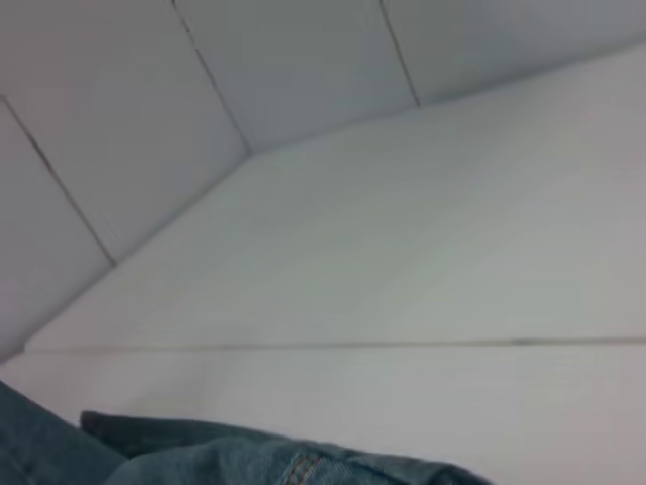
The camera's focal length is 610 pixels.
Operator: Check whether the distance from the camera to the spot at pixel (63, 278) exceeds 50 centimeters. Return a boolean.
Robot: true
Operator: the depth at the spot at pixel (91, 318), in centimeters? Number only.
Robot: 81.1
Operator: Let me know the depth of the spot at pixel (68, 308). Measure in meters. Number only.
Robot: 0.896
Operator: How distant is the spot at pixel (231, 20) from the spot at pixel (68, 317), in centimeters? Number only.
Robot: 55.4
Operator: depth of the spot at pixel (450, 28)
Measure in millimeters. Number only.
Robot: 894
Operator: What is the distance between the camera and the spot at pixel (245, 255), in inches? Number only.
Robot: 30.2
